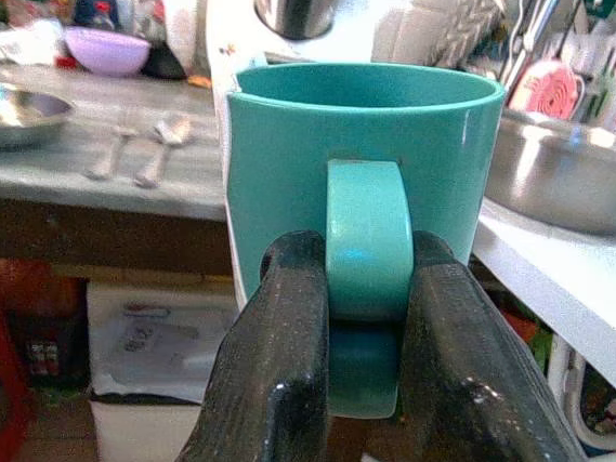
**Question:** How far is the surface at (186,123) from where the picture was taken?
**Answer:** Roughly 51.2 centimeters.

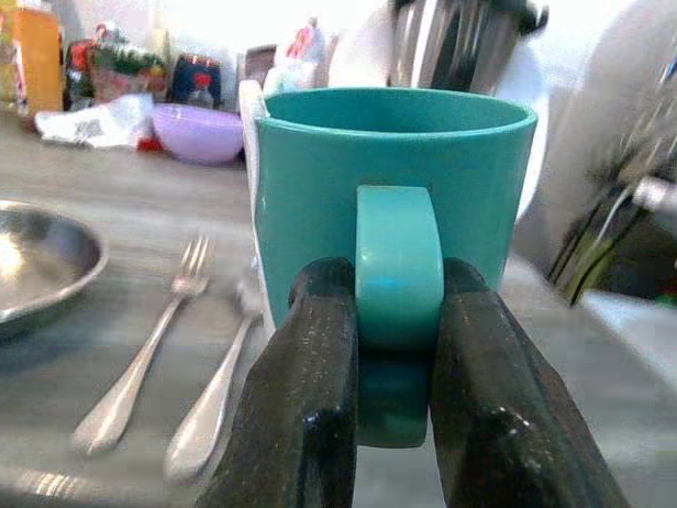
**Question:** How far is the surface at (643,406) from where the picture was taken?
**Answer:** Roughly 30.1 centimeters.

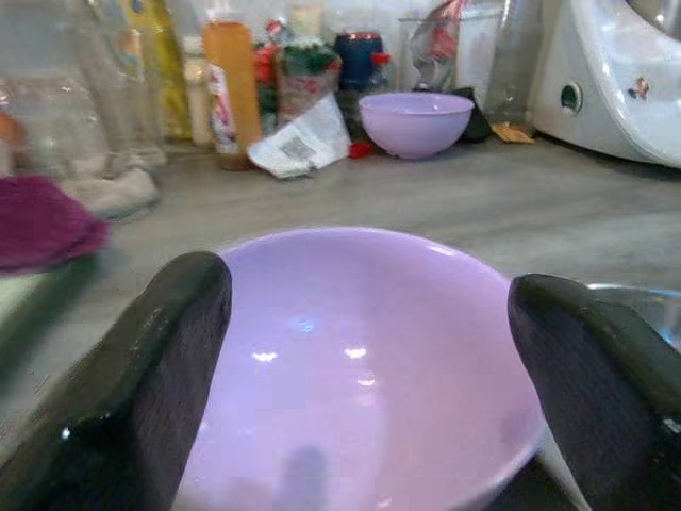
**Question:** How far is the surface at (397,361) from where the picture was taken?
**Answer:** Roughly 19.5 centimeters.

